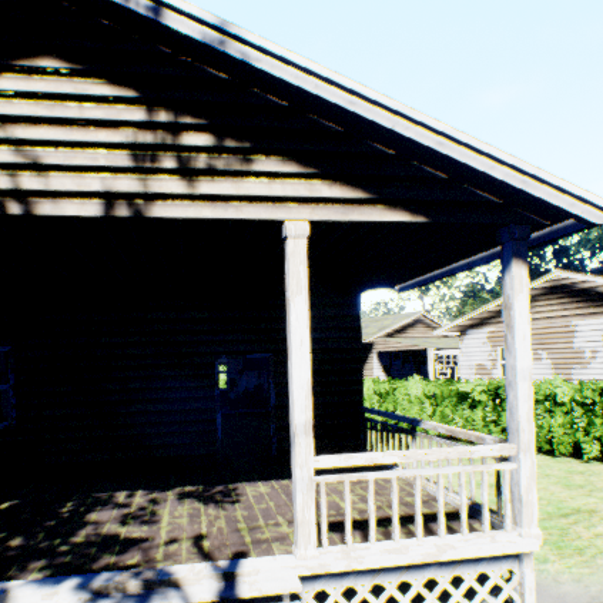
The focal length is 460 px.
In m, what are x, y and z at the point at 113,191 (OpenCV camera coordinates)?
(-1.82, -1.04, 4.39)

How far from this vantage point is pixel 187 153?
15.1ft

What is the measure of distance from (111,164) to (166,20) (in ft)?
4.27

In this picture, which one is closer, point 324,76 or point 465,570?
point 324,76

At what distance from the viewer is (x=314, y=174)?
4.91 meters

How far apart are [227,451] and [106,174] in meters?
7.68

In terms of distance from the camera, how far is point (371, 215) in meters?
5.00

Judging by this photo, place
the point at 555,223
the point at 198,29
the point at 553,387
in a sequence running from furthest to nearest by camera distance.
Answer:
the point at 553,387
the point at 555,223
the point at 198,29

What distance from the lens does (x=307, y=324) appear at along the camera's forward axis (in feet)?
15.3

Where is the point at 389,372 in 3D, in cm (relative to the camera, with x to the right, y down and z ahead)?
(645, 544, 3433)

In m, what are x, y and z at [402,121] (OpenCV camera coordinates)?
(0.92, -1.65, 4.62)

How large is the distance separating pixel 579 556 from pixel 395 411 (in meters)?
13.0

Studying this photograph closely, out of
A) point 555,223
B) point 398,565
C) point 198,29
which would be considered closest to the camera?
point 198,29

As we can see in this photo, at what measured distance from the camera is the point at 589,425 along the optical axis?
1323 cm

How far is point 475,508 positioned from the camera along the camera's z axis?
5803 millimetres

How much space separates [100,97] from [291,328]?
2.88 m

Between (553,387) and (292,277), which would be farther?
(553,387)

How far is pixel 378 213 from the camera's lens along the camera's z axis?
5019 millimetres

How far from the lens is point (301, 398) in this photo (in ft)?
14.9

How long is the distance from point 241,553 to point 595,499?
8559 mm

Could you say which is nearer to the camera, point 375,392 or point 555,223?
point 555,223

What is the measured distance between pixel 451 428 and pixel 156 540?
4.18 m

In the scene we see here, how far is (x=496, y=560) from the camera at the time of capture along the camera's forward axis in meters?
4.92
